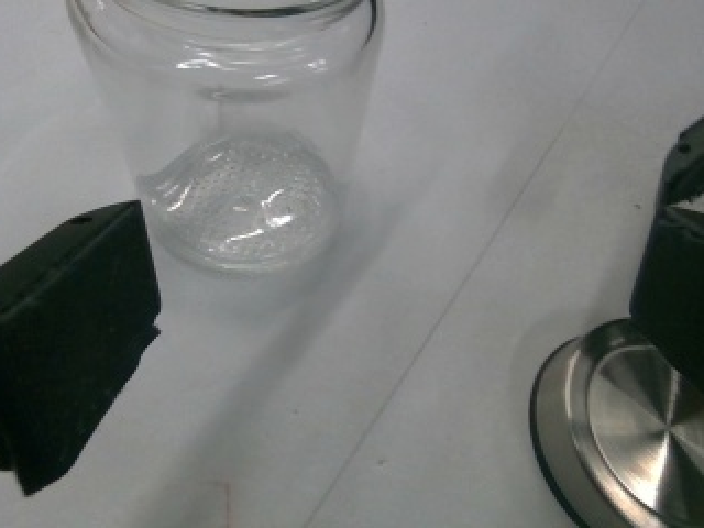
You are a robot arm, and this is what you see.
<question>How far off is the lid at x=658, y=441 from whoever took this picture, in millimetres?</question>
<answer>138 mm.</answer>
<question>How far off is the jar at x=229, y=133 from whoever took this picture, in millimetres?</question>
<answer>199 mm.</answer>
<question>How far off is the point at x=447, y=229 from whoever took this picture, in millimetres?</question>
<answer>189 mm.</answer>
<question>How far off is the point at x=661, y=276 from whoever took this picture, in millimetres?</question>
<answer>70 mm.</answer>
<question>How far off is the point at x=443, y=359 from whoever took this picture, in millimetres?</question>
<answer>160 mm.</answer>
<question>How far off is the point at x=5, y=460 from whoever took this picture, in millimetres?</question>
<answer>59 mm.</answer>
